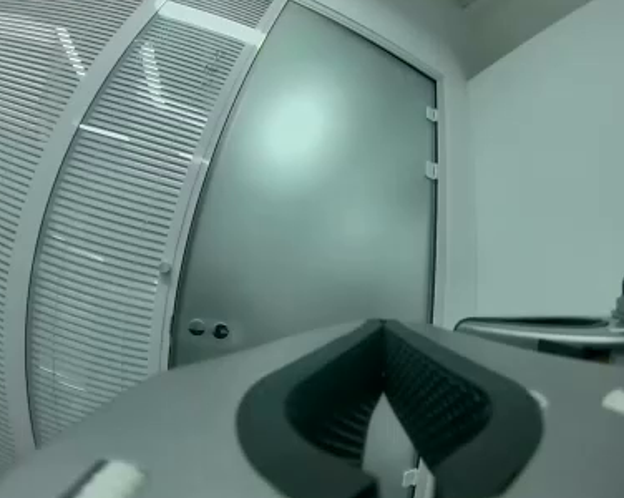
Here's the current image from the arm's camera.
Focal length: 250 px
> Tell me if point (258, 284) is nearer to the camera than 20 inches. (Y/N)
N
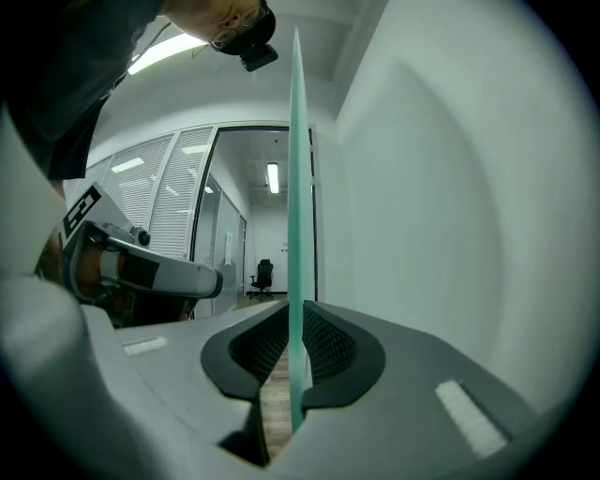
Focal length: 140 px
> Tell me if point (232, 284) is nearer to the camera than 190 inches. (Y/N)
Y
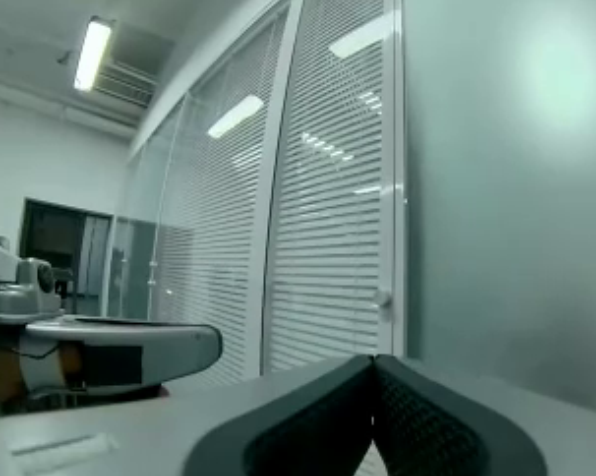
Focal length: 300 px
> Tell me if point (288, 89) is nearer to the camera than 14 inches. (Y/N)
N
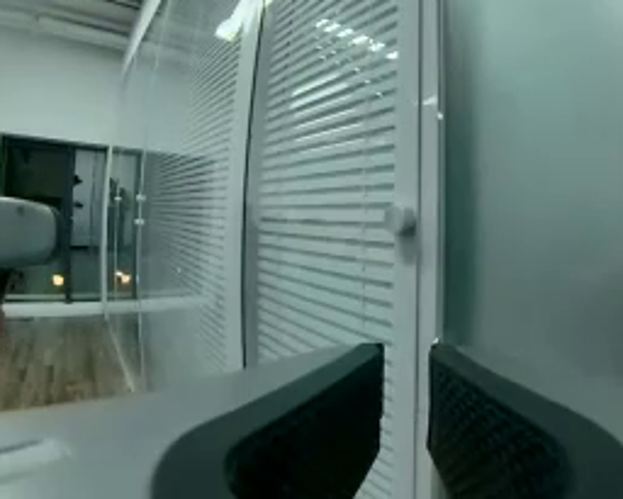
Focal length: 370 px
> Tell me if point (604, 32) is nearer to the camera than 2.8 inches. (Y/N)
N
